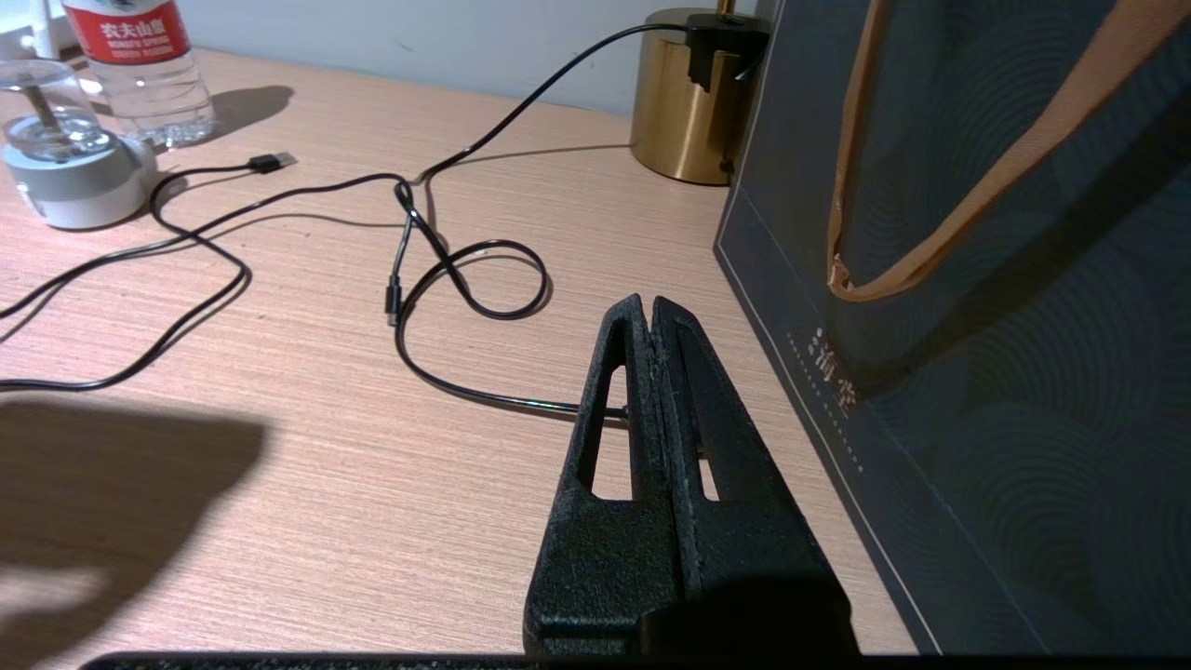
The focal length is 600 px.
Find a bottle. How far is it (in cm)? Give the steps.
Position in the image: (130, 31)
Edge pixels: (102, 83), (189, 45)
Span in the image = √((189 − 102)² + (83 − 45)²) = 95 px
Actual span ≈ 6.5 cm
Depth = focal length × actual span / span in the image = 600 × 6.5 / 95 = 41.1 cm
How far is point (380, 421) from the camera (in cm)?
29.9
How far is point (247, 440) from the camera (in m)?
0.282
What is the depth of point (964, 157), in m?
0.204
